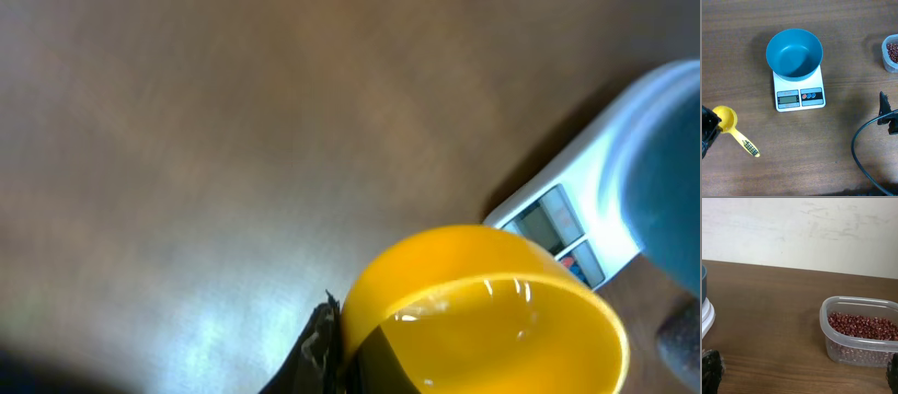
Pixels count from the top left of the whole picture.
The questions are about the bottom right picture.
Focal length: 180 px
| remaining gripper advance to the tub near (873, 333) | 18 centimeters |
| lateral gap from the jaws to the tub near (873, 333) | 11 centimeters to the right |
